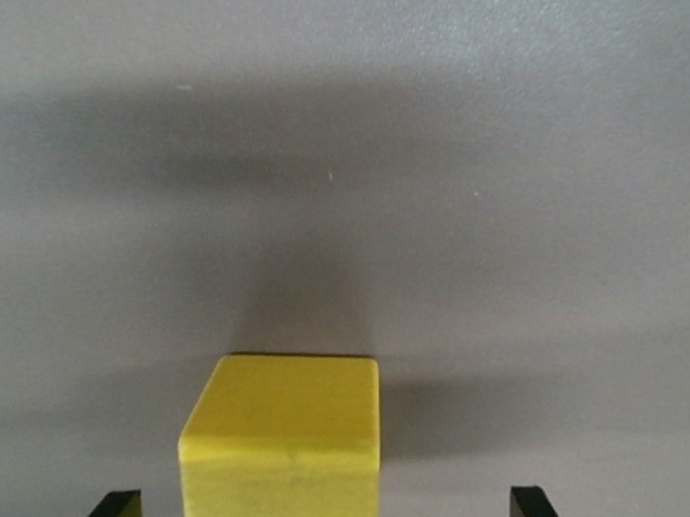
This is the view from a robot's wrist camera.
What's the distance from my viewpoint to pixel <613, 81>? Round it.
0.16 m.
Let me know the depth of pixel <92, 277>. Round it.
Roughly 0.18 m from the viewpoint.
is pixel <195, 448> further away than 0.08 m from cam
yes
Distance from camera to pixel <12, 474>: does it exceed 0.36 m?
no
